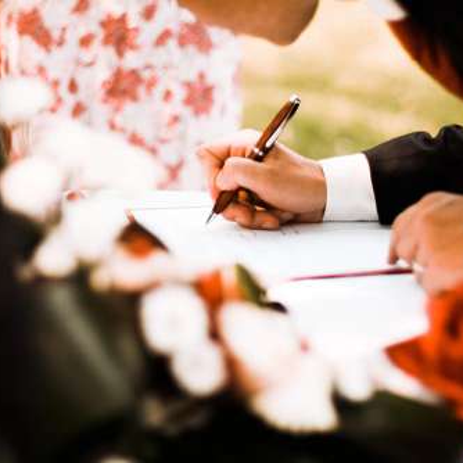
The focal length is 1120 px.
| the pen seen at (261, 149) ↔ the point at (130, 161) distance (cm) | 38.5 |
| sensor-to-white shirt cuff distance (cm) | 104.5 |
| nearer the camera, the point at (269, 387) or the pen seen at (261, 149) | point at (269, 387) |
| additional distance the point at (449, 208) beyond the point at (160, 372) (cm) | 24.5 |
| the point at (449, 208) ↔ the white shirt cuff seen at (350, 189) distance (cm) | 16.9 |
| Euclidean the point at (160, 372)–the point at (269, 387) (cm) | 6.5 |
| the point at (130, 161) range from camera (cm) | 67.3 |
